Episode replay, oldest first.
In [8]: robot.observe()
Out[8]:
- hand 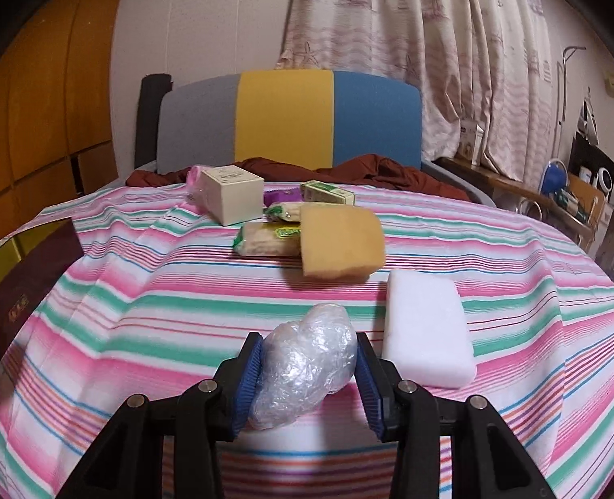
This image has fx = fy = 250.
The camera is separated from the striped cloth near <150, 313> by 6.0 inches.
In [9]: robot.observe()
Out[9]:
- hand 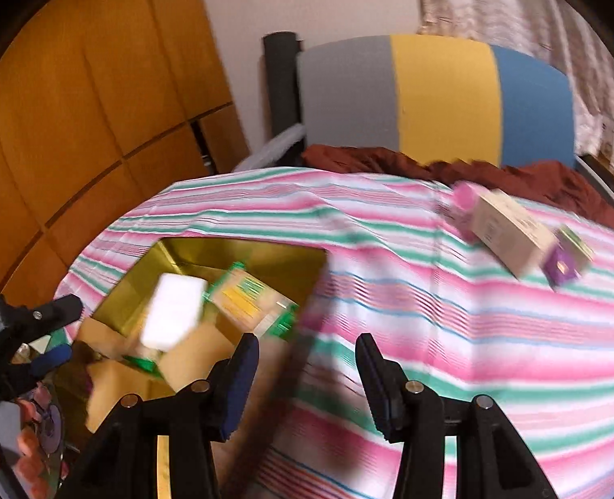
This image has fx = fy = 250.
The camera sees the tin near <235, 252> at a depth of 11.1 inches.
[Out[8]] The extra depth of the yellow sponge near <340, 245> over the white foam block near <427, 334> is 1.9 inches.
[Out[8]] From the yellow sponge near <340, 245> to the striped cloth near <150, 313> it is 5.9 inches.
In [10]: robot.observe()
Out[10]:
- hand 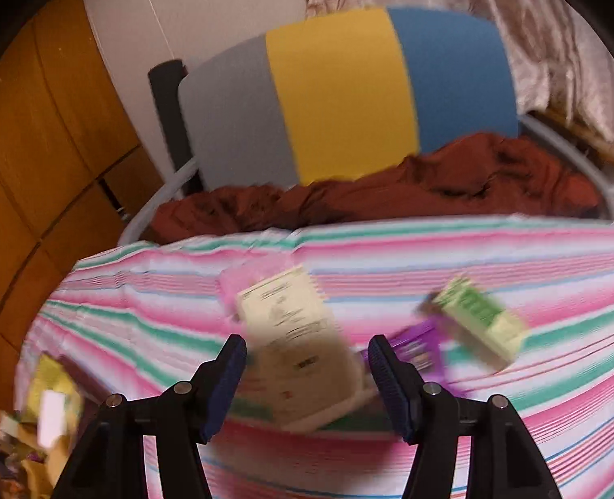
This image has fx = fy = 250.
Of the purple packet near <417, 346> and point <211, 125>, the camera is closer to the purple packet near <417, 346>.
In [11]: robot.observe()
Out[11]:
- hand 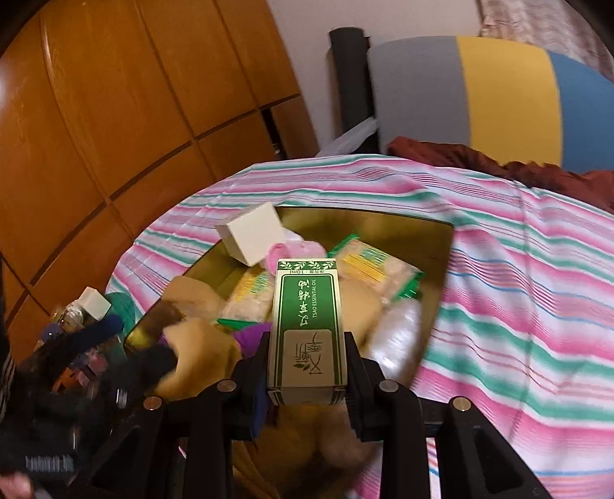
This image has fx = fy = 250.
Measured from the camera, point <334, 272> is 4.9 inches away.
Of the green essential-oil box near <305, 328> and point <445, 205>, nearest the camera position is the green essential-oil box near <305, 328>.
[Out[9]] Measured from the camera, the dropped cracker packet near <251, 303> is 9.2 inches away.
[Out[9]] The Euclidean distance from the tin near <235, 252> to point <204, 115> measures 42.5 inches.
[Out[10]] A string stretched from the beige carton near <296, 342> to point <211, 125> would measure 33.1 inches.
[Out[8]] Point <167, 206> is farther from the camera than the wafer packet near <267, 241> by 4.9 inches.
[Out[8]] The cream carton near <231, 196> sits 10.3 inches from the camera.
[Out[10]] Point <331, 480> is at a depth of 4.0 inches.
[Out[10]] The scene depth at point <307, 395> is 4.1 inches.
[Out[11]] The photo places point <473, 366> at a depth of 5.6 inches.
